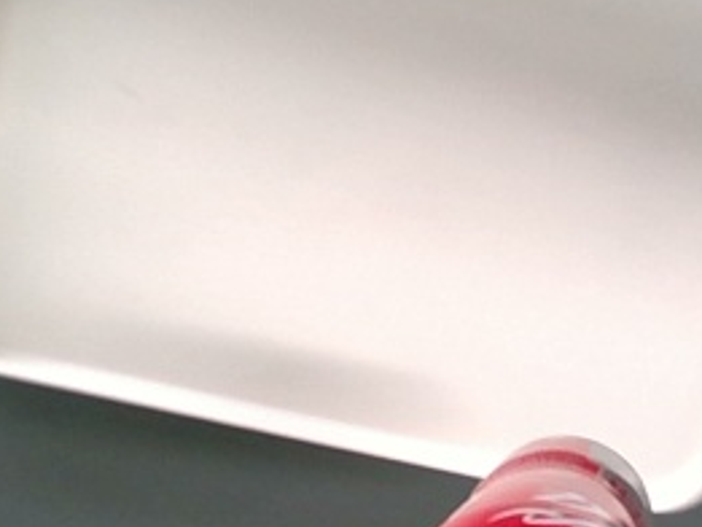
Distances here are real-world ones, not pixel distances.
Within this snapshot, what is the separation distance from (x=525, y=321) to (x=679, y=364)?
7.9cm

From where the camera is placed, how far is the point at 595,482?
0.637ft

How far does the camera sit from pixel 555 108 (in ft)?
1.553

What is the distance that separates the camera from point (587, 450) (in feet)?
0.728

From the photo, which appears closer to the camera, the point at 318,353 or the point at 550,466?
the point at 550,466

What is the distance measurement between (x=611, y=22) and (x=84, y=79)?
235 mm

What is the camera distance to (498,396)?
0.493 m

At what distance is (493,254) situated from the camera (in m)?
0.484

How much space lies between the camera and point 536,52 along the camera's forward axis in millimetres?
470

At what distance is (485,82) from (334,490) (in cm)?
20.6

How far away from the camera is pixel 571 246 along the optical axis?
18.97 inches

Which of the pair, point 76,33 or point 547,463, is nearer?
point 547,463

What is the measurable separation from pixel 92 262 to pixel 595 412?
24.5 cm

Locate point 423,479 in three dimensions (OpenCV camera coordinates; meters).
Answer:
(0.036, 0.105, 0.500)

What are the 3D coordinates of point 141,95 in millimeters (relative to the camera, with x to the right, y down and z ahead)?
(-90, -73, 480)

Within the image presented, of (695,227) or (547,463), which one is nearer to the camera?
(547,463)

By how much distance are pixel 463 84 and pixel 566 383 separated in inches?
5.88

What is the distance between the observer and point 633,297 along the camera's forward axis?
48.4 cm

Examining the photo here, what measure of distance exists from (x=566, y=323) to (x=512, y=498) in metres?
0.318

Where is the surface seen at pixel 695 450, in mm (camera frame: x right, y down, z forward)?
(171, 93, 494)

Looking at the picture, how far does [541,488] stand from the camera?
0.184 m
